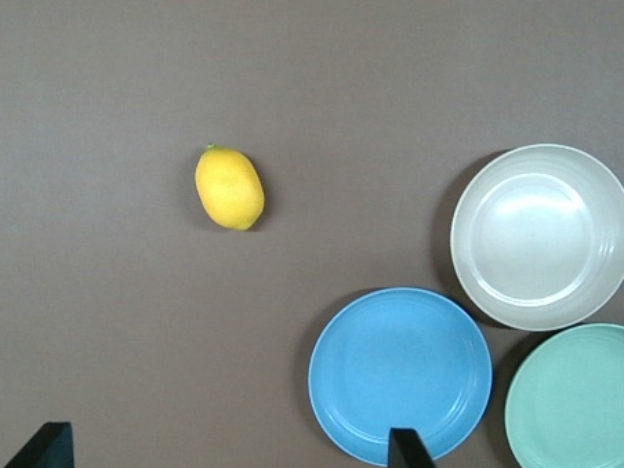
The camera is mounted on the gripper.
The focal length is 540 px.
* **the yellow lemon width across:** 0.06 meters
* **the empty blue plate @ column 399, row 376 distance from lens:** 0.59 meters
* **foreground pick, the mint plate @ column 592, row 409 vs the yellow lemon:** The yellow lemon
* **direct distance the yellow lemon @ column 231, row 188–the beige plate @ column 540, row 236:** 0.34 meters
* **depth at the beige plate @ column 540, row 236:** 0.58 meters
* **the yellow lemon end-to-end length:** 0.09 meters
